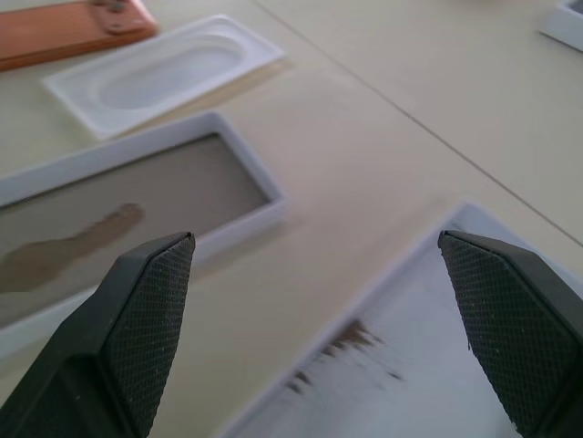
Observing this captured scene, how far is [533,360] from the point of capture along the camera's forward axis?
64 millimetres

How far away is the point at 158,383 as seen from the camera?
7.2cm

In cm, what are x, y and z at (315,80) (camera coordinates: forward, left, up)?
(30.7, -2.5, 11.8)

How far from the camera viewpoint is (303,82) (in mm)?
304

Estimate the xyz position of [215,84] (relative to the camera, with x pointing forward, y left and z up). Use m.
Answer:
(0.292, 0.058, 0.109)

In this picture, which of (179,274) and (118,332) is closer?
(118,332)

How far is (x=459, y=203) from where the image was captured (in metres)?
0.23

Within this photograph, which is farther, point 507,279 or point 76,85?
point 76,85

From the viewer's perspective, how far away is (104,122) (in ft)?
0.85

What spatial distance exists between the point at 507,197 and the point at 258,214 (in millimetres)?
170

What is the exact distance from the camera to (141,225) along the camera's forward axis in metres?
0.21

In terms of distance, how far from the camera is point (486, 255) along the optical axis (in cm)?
8.0

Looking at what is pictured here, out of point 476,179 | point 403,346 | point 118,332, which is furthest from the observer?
point 476,179

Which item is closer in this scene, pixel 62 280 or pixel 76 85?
pixel 62 280

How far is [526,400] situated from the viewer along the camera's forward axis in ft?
0.22

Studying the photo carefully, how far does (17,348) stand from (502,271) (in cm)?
19.7

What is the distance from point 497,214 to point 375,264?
0.311ft

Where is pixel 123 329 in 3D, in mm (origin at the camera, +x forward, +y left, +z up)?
(62, 28, -19)

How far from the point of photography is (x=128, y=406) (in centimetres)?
6.1

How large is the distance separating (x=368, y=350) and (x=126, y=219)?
15.3cm

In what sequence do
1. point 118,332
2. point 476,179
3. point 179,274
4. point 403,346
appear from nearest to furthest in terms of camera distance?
1. point 118,332
2. point 179,274
3. point 403,346
4. point 476,179

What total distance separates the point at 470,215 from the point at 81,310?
22.5 cm

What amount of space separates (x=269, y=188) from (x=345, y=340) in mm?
102
